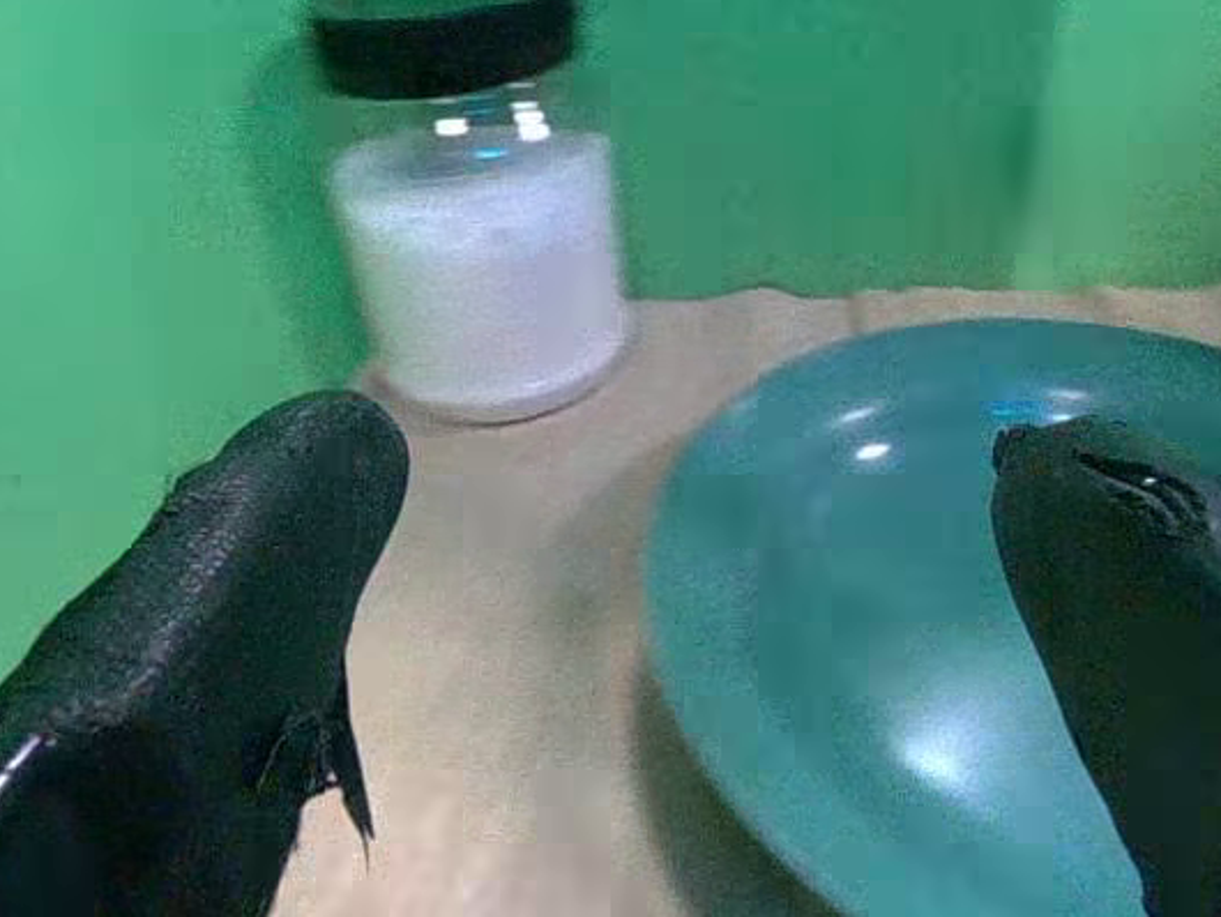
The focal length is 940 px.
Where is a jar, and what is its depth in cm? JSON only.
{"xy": [468, 185], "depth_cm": 33.2}
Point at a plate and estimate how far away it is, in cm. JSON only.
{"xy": [848, 664], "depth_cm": 25.5}
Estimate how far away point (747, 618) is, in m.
0.26
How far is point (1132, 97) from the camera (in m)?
0.37
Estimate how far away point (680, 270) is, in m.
0.44
